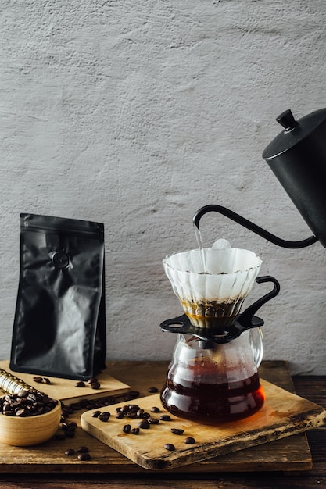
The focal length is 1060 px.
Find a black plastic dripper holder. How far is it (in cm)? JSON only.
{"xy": [231, 330], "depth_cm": 124.8}
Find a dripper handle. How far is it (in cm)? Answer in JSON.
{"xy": [254, 307], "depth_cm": 126.6}
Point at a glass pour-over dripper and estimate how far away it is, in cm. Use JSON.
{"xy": [214, 335], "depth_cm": 124.3}
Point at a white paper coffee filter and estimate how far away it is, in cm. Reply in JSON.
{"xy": [216, 276], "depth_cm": 121.9}
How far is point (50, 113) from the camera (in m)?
1.46
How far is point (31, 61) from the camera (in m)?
1.45
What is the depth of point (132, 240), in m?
1.48
